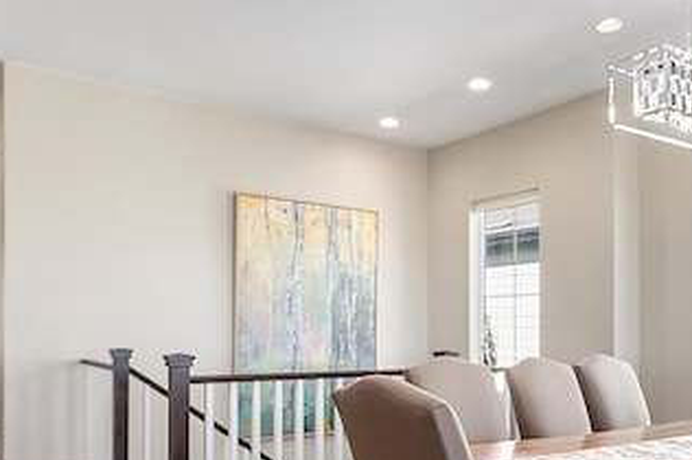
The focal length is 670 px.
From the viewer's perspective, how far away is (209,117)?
5464 mm

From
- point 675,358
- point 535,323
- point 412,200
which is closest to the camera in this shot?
point 675,358

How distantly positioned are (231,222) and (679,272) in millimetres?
3325

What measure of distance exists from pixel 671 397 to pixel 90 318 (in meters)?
4.02

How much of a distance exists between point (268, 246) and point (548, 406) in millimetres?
3081

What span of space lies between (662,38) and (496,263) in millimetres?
2388

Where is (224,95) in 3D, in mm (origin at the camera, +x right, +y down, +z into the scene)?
(-853, -941, 5191)

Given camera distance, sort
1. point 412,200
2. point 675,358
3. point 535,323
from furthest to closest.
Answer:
point 412,200 > point 535,323 > point 675,358

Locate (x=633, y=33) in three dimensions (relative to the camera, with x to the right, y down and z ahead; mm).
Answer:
(1643, -1093, 3870)

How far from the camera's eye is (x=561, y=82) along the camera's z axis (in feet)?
15.2

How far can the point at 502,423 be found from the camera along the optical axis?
2.74 metres

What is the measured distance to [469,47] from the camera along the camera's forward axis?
4155mm

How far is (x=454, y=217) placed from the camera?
6.14 meters

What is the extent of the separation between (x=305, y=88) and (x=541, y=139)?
184 centimetres

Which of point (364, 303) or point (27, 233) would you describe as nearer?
point (27, 233)

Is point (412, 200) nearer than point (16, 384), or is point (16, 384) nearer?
point (16, 384)

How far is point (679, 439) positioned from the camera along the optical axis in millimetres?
2524

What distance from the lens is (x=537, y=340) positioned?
5160 millimetres

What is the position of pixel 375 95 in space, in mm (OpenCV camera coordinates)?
(238, -945, 5065)

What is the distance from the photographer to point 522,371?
2.95 m

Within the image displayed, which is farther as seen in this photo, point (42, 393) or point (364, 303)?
point (364, 303)

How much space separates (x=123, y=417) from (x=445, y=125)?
11.2 ft

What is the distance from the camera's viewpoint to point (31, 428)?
453 centimetres
